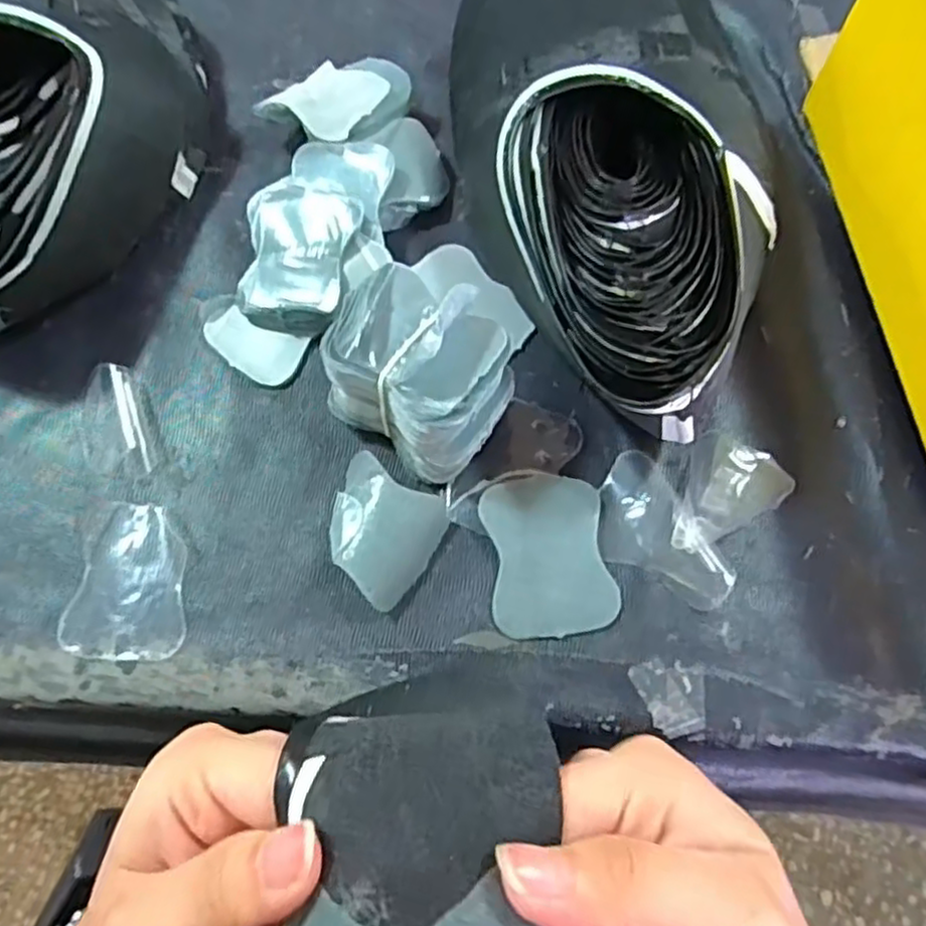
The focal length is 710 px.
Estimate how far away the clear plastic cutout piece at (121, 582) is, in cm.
34.5
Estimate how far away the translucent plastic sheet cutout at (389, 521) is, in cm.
34.6
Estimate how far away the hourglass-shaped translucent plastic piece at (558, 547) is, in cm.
34.4
